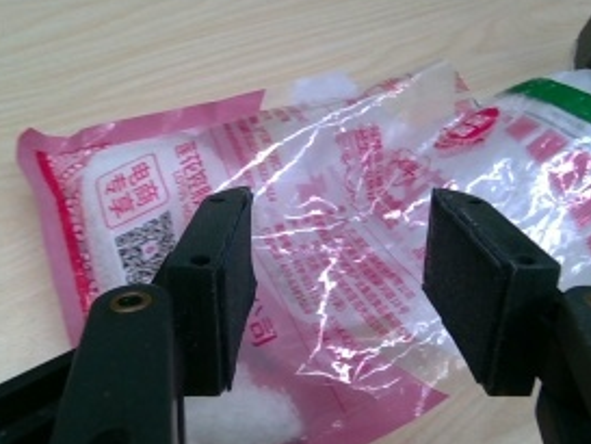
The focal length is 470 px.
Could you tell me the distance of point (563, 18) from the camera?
1.246ft

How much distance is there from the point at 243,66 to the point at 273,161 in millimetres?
127

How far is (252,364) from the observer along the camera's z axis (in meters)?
0.14

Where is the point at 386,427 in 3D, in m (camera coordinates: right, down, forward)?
(0.027, 0.060, 0.135)

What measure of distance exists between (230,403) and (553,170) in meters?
0.13

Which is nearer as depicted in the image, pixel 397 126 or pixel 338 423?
pixel 338 423

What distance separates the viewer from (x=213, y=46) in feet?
0.92

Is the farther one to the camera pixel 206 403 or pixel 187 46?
pixel 187 46

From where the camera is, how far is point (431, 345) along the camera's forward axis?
0.14 metres

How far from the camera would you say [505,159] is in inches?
6.71

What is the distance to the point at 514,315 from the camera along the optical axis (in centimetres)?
7.3

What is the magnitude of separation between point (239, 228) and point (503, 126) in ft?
0.43

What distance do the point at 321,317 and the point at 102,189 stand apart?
0.09 metres

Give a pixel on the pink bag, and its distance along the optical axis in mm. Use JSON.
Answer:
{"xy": [327, 237], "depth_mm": 169}

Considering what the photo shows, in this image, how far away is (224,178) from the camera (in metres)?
0.16

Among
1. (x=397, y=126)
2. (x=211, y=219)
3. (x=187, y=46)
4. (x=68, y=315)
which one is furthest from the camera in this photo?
(x=187, y=46)

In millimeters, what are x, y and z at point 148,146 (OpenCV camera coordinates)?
(-56, -29, 183)

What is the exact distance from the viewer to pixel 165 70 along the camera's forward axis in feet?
0.85
